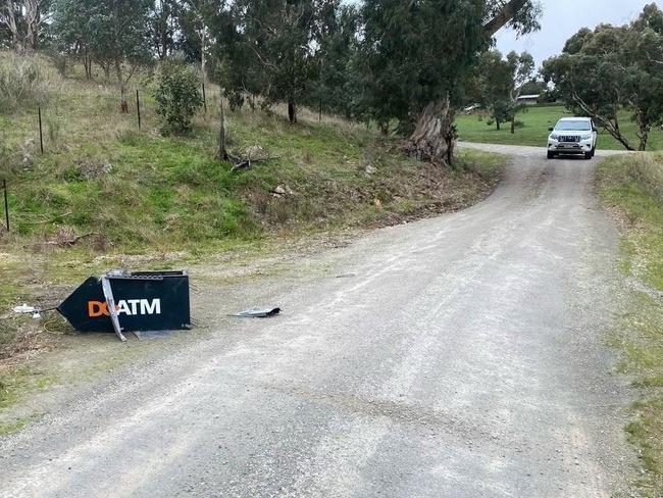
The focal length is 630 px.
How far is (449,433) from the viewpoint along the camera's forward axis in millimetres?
4973

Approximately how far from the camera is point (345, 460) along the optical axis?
4492mm

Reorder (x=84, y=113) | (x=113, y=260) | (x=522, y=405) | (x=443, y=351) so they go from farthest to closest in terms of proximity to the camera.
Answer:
(x=84, y=113)
(x=113, y=260)
(x=443, y=351)
(x=522, y=405)

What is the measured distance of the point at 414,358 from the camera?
661cm

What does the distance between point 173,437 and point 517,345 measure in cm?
412

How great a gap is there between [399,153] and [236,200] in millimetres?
8768

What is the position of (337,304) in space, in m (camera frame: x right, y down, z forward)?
(0.08, 0.77, 8.66)

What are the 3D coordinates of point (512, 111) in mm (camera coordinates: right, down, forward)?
(15256, -11560, 52750)

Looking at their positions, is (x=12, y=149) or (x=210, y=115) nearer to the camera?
(x=12, y=149)

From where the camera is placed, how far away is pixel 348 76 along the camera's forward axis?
24.0 m

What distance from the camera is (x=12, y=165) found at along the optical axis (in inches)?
557

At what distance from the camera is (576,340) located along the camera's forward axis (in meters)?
7.45

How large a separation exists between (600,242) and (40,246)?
11.0 metres

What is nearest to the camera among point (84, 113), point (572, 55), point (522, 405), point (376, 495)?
point (376, 495)

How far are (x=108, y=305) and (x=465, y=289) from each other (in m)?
5.08

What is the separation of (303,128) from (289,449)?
19.8 metres

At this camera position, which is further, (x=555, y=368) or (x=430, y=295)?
(x=430, y=295)

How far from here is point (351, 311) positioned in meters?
8.29

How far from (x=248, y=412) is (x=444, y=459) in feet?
5.46

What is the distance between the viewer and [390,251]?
483 inches

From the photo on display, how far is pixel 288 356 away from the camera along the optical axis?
659 cm

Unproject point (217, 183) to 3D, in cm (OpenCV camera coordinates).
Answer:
(-278, -161, 1531)
